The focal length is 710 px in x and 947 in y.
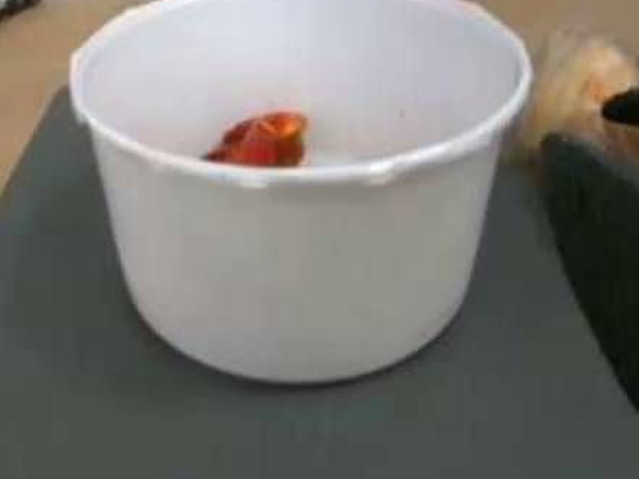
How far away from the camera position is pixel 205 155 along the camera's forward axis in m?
0.442

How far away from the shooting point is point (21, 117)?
0.548 meters

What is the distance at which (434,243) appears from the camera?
30.7 cm

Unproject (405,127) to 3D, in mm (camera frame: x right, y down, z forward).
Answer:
(49, -51, 429)

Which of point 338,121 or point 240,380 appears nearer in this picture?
point 240,380

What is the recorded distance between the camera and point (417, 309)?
0.324 meters

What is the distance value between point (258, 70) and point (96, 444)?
0.741 ft

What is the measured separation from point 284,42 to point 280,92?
24 mm

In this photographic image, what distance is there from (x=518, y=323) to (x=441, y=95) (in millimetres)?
106

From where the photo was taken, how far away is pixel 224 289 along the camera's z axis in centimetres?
29.5

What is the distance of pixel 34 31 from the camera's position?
0.712 meters

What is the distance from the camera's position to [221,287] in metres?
0.295

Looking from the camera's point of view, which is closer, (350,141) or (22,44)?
(350,141)

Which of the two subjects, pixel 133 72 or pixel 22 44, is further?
pixel 22 44

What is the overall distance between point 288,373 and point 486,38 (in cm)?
17.2

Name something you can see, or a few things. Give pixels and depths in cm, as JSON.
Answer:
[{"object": "bowl", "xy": [303, 175], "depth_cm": 26.0}]

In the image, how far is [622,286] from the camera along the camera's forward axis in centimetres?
10.8

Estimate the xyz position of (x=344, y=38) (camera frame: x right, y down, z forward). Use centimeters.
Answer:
(1.5, -9.7, 45.4)
